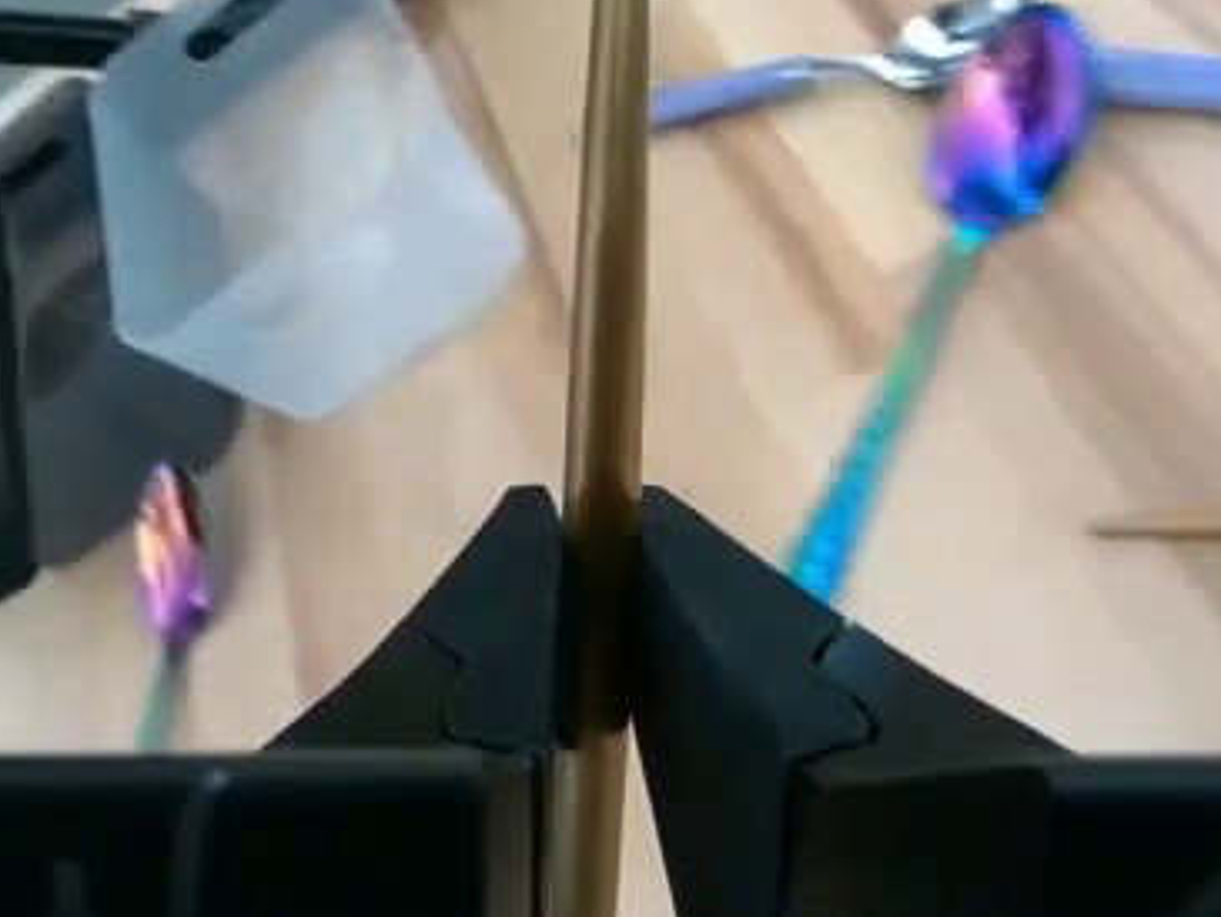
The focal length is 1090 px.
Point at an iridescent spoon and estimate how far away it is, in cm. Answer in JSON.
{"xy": [168, 520], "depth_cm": 40.9}
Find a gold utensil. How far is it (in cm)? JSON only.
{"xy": [600, 386], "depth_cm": 10.2}
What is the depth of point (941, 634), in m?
0.278
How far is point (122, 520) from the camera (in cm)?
45.6
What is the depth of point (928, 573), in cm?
28.8
